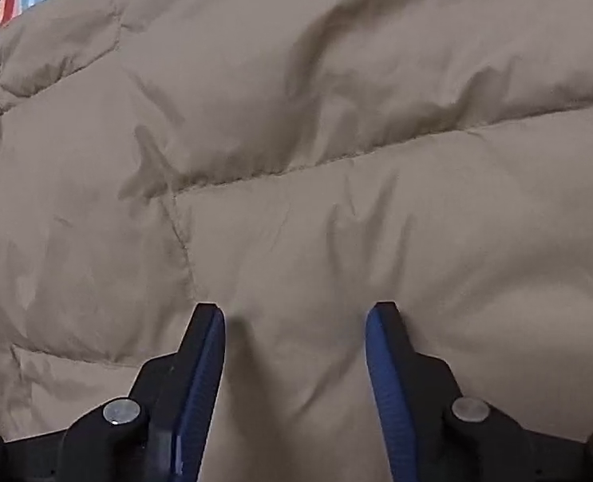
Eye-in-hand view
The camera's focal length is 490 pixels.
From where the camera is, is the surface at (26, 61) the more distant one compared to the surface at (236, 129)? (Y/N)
Y
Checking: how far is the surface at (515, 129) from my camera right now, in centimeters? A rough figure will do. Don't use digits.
twelve centimetres
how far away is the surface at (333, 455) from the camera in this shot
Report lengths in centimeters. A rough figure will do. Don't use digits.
thirteen centimetres
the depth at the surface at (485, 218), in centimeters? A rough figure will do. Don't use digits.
eleven centimetres
